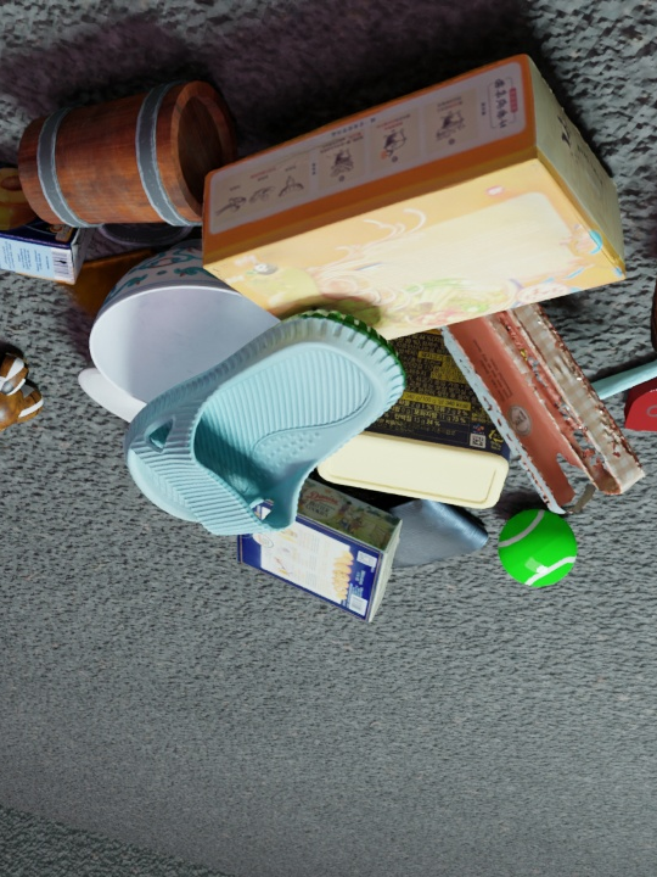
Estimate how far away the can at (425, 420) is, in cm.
78.8
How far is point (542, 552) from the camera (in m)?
0.916
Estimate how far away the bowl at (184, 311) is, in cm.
75.3
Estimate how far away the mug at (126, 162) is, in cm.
68.2
